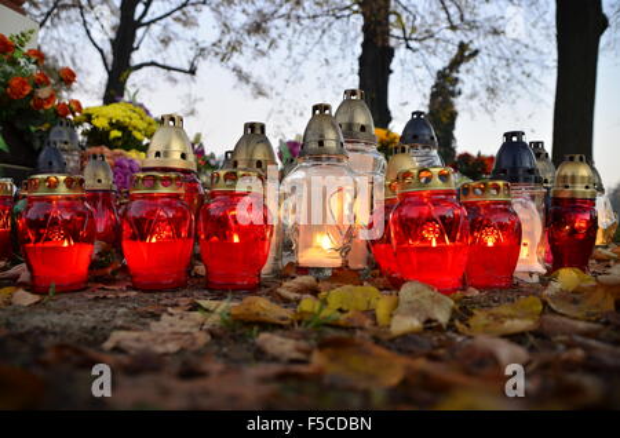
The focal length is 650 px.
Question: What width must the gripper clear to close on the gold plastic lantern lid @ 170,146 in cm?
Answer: approximately 6.7 cm

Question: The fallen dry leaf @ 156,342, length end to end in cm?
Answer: approximately 8.9 cm

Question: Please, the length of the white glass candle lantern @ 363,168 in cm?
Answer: approximately 25.6 cm

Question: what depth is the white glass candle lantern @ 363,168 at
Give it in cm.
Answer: approximately 96.5 cm

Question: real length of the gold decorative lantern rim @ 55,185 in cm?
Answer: approximately 6.3 cm

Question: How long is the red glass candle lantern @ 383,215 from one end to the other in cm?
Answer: approximately 15.7 cm

